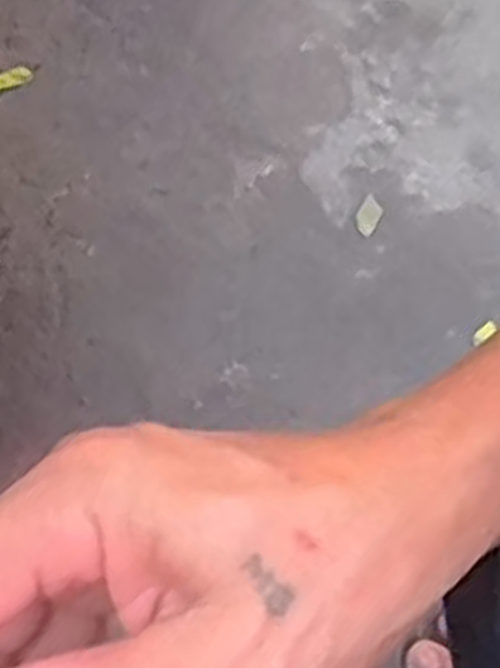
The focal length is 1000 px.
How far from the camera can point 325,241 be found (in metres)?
0.824

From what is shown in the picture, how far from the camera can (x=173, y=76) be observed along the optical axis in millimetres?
871

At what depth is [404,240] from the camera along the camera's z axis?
2.716 ft

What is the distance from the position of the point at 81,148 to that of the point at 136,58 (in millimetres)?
107

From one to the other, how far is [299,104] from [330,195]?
9.4 centimetres

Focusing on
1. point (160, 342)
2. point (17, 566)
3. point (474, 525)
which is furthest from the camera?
point (160, 342)

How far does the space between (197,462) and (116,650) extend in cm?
4.2

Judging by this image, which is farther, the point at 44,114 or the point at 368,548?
the point at 44,114

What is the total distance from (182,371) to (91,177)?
0.608ft

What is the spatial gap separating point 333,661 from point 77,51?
0.746 metres

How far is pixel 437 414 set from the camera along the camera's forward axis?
255 millimetres

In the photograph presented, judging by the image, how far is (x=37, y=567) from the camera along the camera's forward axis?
214 millimetres

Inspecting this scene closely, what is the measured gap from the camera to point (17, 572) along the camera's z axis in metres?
0.213

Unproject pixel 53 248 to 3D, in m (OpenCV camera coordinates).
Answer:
(-0.159, -0.069, 0.799)

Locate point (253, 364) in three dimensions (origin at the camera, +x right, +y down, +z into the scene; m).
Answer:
(0.002, 0.022, 0.783)

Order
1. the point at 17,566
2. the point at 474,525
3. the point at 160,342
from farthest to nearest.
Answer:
the point at 160,342 > the point at 474,525 > the point at 17,566

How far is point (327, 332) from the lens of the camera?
79.4 cm

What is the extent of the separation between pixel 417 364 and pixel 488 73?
0.929ft

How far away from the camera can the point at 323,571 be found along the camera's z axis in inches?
8.65

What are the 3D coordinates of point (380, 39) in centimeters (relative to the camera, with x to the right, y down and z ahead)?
(12.0, -26.8, 90.3)

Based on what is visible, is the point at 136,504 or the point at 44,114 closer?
the point at 136,504

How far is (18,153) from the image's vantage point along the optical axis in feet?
2.732
